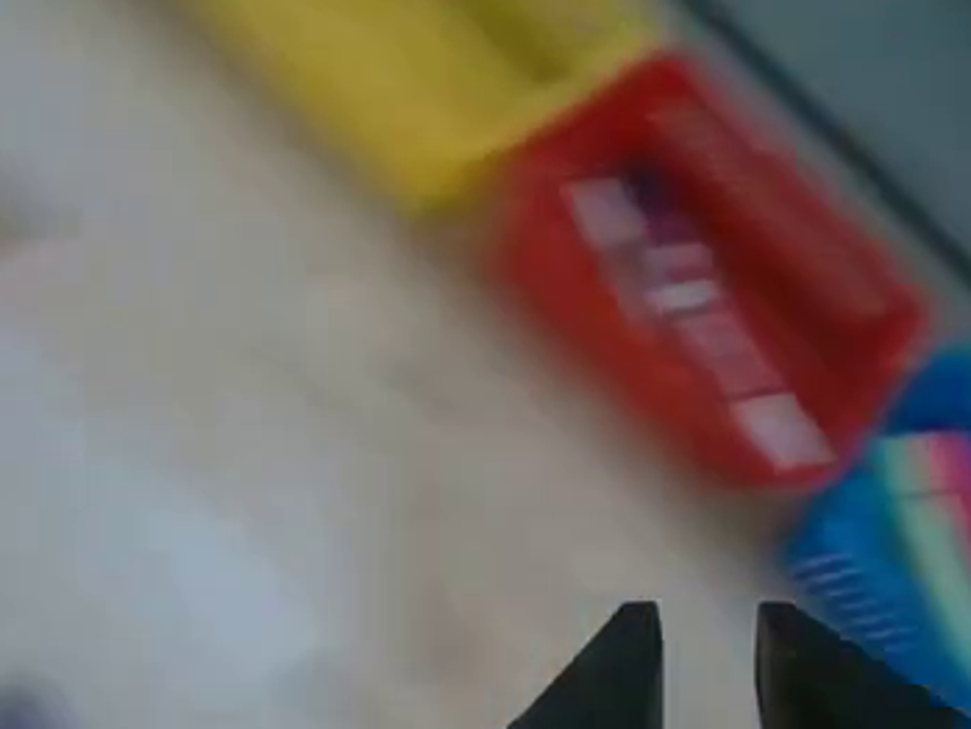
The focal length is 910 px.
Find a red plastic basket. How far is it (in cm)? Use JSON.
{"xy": [819, 296], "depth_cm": 38.3}
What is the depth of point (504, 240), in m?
0.322
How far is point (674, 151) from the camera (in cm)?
37.6
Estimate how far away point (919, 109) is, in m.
2.056
